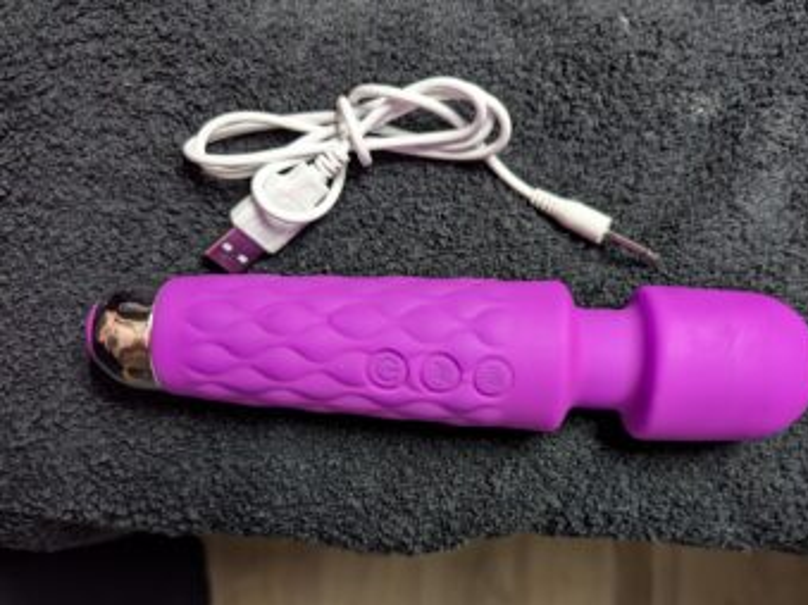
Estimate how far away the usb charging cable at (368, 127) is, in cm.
20.5
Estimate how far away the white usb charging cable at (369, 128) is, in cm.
20.5
